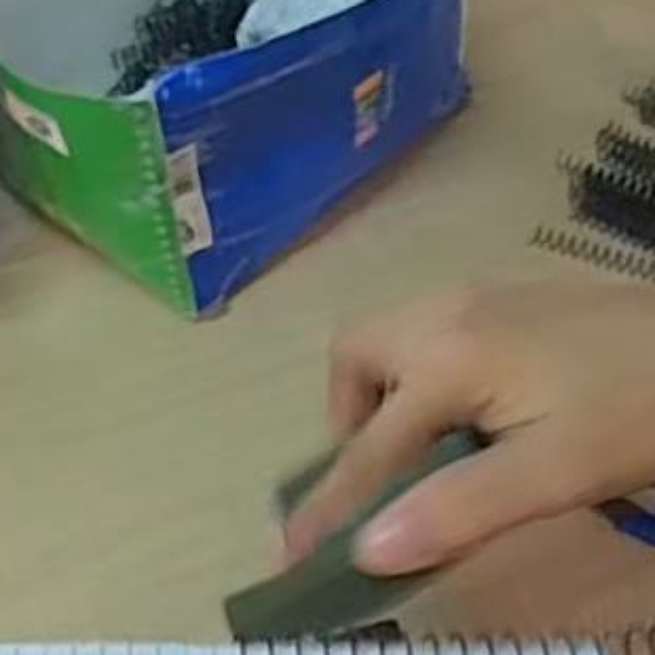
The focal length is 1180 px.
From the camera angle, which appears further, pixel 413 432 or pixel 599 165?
pixel 599 165

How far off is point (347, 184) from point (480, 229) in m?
0.078

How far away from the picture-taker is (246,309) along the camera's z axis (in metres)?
0.627

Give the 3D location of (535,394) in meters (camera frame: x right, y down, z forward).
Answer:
(0.055, 0.018, 0.307)

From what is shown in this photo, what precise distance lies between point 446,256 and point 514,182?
6.3 cm

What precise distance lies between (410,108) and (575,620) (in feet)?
0.937

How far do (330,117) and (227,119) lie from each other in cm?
6.5

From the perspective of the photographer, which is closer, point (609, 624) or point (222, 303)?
point (609, 624)

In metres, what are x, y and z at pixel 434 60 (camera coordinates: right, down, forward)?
(0.057, -0.141, 0.619)

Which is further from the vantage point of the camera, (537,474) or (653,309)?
(653,309)

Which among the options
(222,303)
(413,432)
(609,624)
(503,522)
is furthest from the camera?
(222,303)

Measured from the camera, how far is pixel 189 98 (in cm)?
50.9

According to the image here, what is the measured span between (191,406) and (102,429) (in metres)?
0.045

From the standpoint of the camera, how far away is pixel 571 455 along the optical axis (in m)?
0.295

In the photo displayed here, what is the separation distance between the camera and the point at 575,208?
649mm

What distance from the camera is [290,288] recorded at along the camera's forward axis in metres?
0.634

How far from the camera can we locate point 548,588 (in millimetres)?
513

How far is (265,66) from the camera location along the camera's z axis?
1.704 ft

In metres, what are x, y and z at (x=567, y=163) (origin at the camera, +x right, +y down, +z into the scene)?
(0.138, -0.094, 0.667)

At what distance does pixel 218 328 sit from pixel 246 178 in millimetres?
97

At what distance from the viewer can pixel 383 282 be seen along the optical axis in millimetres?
636

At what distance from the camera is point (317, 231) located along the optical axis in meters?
0.646

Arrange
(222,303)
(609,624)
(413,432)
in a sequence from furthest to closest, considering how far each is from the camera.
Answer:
(222,303), (609,624), (413,432)
